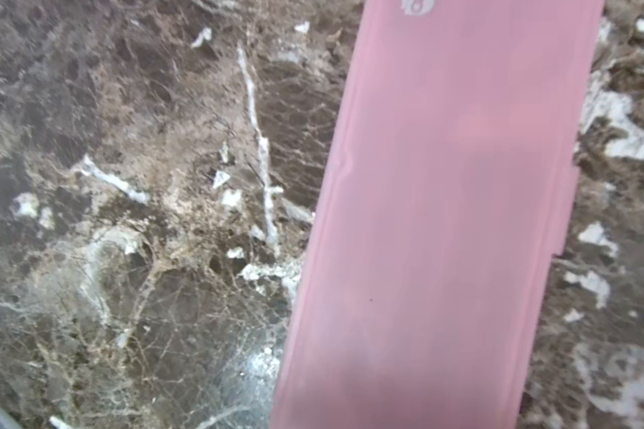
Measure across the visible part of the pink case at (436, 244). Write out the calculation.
True size ≈ 8.3 cm
Edge pixels: (317, 217), (547, 270)
Apparent size = sqrt((547 - 317)^2 + (270 - 217)^2) = 236 px
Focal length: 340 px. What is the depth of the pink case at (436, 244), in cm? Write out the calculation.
Depth = focal length * true size / apparent size = 340 * 8.3 / 236 = 12.0 cm
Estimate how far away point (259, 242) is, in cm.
13.8
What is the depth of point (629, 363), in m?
0.109
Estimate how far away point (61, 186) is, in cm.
16.1
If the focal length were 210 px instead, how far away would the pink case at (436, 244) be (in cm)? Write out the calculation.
Depth = focal length * true size / apparent size = 210 * 8.3 / 236 = 7.4 cm
